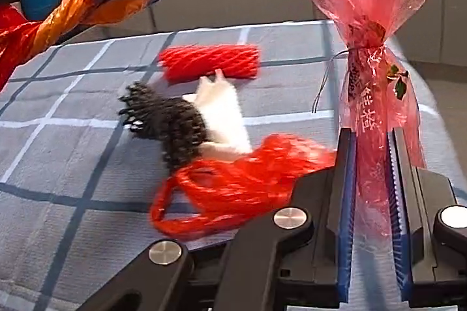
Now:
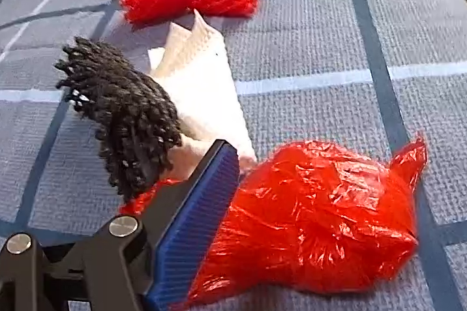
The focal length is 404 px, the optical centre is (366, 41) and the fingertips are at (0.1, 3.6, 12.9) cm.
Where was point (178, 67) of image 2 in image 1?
[205, 104]
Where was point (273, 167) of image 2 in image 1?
[260, 147]
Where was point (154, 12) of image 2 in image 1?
[185, 73]
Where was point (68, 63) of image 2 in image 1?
[129, 98]
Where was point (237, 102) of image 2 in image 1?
[244, 129]
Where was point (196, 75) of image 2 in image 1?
[217, 110]
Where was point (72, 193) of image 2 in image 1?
[128, 180]
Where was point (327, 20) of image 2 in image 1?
[308, 81]
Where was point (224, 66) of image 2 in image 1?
[235, 107]
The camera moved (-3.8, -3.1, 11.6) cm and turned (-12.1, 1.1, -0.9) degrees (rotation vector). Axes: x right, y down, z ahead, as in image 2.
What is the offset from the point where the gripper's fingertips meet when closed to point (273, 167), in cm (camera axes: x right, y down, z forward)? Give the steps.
Match in image 1: (260, 147)
Lens distortion: small
Without the rotation = (260, 147) rotated by (12.1, -1.1, 0.9) degrees = (254, 58)
Shift in y = 58 - 167 = -109 px
Pixels from centre = 58 - 41 = 17 px
Depth = (focal length · move down - pixels from centre · move ahead) / shift = (404 · (-3.1) - 17 · 11.6) / (-109) = (-1252.4 - 197.2) / (-109) = -1449.6 / (-109) = 13.3 cm
Right of the camera ≈ -3.2 cm
Down from the camera ≈ 4.4 cm
Offset = (right, down, depth) - fingertips = (-3.2, 4.4, 13.3) - (0.1, 3.6, 12.9) = (-3.3, 0.8, 0.4) cm
Between the fingers? maybe
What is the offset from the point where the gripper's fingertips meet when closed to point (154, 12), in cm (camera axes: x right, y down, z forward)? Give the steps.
Match in image 1: (185, 73)
Lens distortion: too large to triangulate
Depth by eye ≈ 27.0 cm
Right of the camera ≈ -15.7 cm
Down from the camera ≈ -2.2 cm
Offset = (right, down, depth) - fingertips = (-15.7, -2.2, 27.0) - (0.1, 3.6, 12.9) = (-15.8, -5.8, 14.1) cm
Between the fingers? no
